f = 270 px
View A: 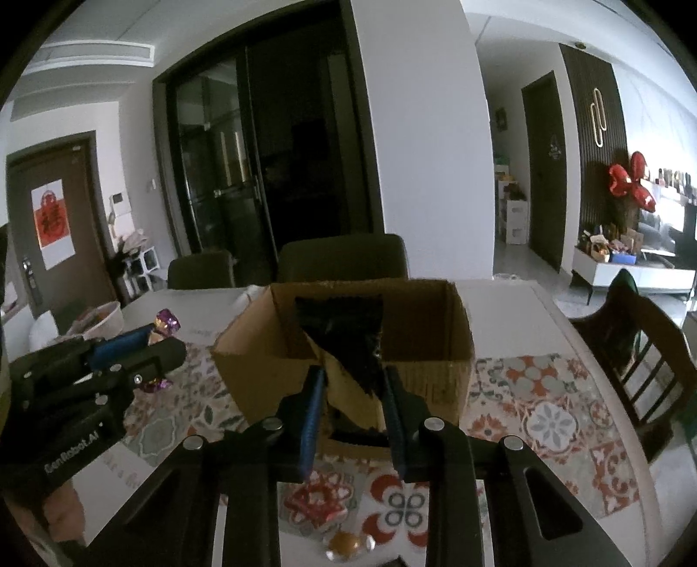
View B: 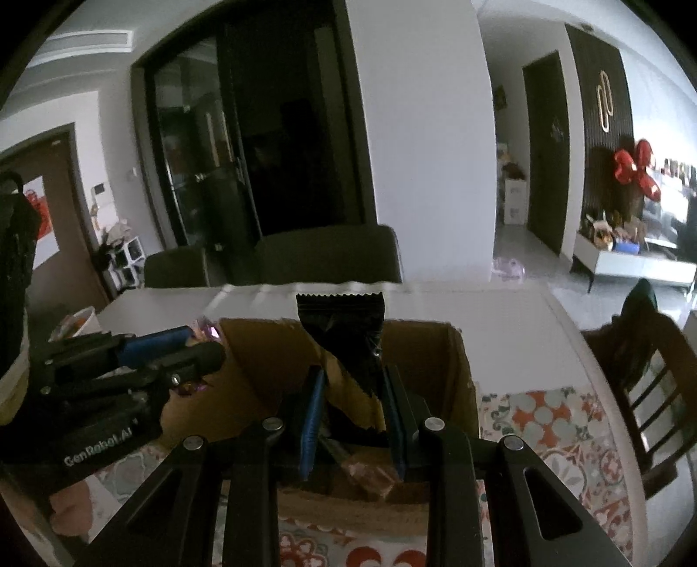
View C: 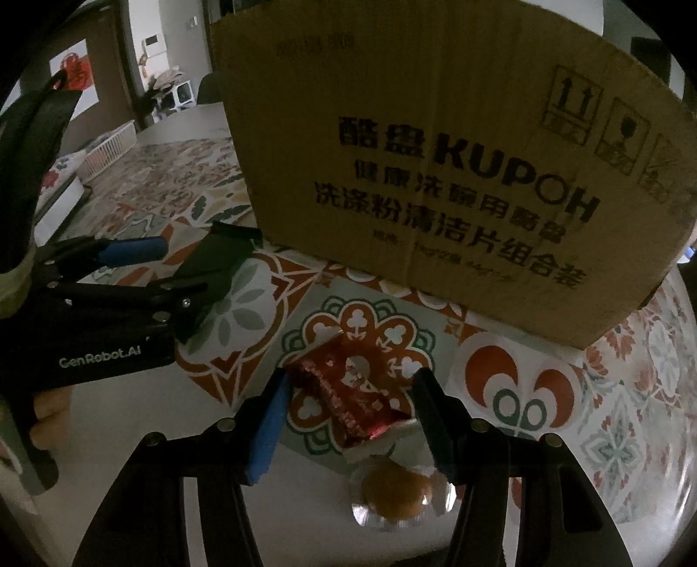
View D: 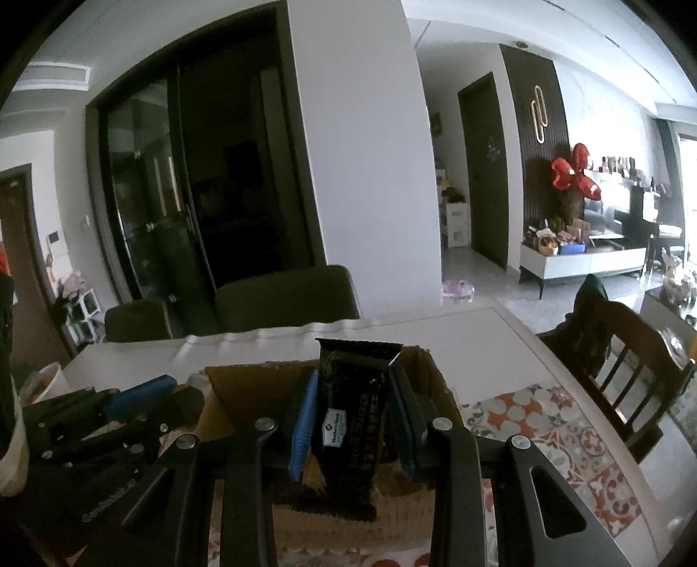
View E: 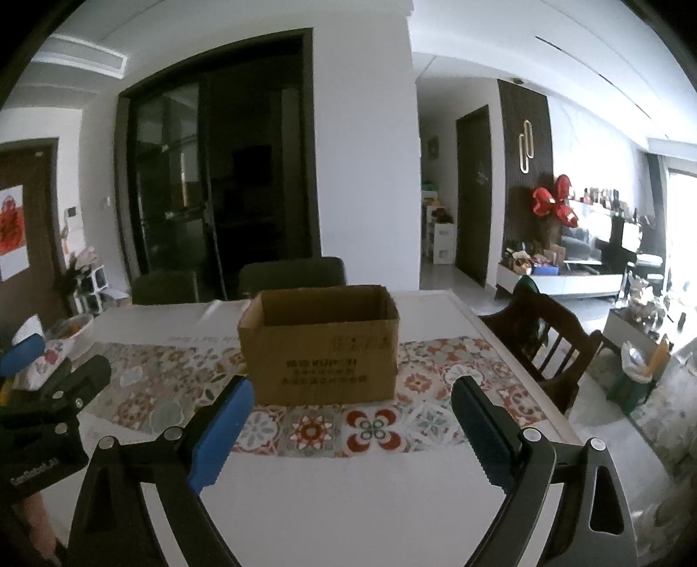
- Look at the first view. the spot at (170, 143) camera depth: 55 in
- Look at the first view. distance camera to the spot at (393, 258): 27 in
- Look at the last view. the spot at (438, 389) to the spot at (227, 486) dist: 14 in
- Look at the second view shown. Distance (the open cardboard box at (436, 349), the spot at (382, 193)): 44 in
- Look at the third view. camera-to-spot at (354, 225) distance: 5 in
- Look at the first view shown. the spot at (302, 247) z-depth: 29 in
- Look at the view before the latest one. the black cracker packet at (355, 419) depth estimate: 4 in
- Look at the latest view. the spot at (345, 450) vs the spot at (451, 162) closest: The spot at (345, 450)
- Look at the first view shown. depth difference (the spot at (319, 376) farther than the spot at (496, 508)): 2 in
